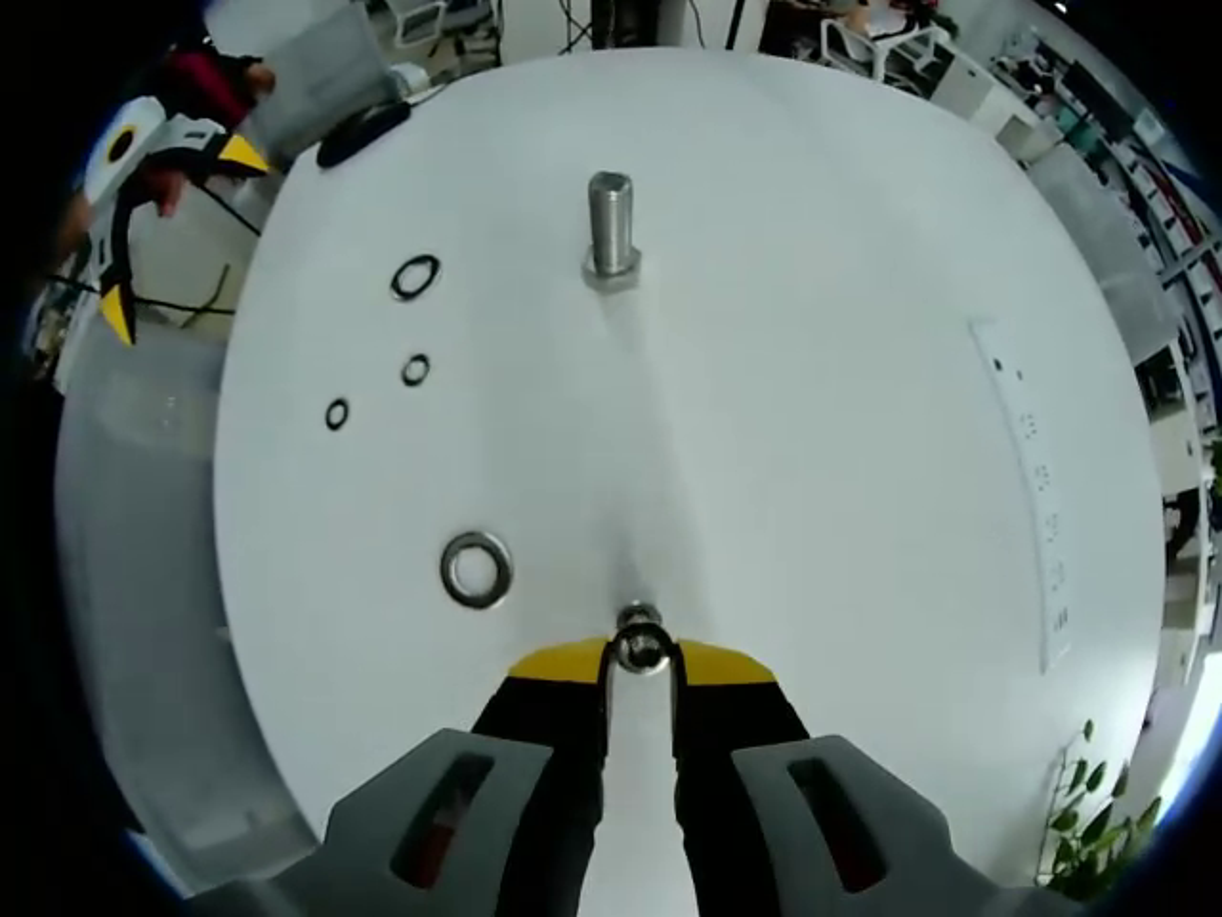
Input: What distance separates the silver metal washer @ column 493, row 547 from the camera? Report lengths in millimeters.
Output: about 174 mm
